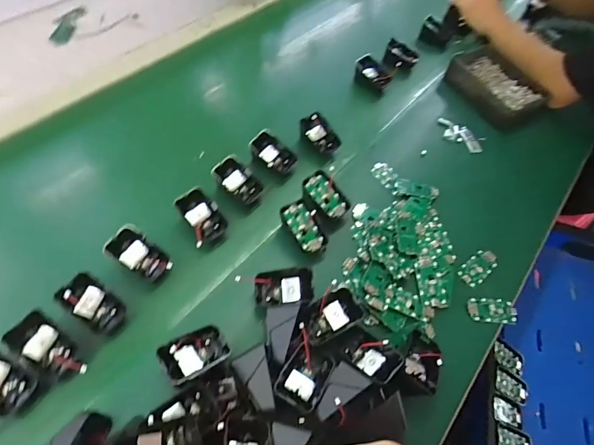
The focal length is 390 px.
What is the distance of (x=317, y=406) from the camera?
0.381 meters

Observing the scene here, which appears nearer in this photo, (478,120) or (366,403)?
(366,403)

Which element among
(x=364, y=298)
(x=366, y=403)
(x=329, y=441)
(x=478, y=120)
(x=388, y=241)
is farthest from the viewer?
(x=478, y=120)

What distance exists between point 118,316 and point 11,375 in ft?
0.353

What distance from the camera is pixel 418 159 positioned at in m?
0.632

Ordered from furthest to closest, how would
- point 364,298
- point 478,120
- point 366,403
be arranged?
point 478,120 → point 364,298 → point 366,403

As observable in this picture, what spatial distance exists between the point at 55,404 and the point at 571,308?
0.936 metres

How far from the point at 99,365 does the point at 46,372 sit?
0.049 m

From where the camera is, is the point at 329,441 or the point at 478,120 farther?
the point at 478,120

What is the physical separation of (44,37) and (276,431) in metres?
0.799

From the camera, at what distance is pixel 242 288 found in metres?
0.487

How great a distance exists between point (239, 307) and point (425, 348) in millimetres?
226

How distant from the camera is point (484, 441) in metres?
0.564

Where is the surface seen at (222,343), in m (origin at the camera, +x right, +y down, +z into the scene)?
(-0.081, 0.132, 0.420)

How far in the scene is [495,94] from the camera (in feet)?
2.279

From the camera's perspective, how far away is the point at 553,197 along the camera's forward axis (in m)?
0.640

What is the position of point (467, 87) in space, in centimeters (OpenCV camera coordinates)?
(32.1, -25.4, 73.0)

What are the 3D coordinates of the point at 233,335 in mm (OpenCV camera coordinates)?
(-74, 133, 454)

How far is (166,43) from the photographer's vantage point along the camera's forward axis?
30.16 inches

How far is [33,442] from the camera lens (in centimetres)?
38.2

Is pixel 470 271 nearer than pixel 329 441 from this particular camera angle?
No

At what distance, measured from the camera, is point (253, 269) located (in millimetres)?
503

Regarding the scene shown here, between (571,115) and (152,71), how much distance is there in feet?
2.524
